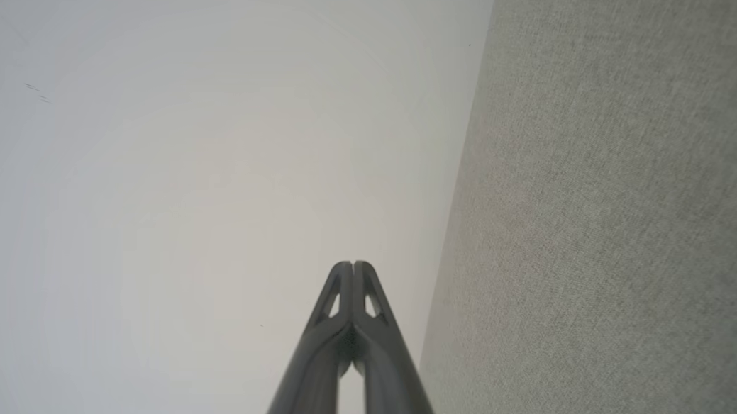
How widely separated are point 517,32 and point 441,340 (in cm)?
34.4

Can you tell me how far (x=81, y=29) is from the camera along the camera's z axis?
0.428 meters

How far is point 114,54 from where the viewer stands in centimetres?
44.9

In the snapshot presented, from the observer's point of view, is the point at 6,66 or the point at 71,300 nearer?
the point at 6,66

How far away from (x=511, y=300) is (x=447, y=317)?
165 mm

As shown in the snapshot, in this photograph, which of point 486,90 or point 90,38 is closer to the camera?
point 486,90

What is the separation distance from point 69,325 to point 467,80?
842 millimetres

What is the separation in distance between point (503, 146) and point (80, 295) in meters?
0.732

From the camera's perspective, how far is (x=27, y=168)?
19.20 inches

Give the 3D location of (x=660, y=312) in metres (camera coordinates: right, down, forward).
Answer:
(0.121, 0.044, 0.146)

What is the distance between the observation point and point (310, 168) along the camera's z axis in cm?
55.5

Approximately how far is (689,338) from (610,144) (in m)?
0.089

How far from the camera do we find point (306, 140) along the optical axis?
1.764ft

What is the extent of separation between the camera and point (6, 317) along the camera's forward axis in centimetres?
58.4

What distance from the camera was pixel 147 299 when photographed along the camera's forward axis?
62.6 cm

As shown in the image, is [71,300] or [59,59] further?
[71,300]

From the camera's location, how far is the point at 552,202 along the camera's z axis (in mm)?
217

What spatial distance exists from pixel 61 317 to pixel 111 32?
0.528 metres

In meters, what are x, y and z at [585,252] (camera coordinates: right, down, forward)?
(0.114, 0.024, 0.189)

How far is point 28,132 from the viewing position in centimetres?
46.9

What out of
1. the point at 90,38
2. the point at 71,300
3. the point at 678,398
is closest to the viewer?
the point at 678,398

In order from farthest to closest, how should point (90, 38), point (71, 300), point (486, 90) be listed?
point (71, 300) > point (90, 38) > point (486, 90)

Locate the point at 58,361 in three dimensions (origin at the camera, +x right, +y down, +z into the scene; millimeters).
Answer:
(-620, 310, 646)
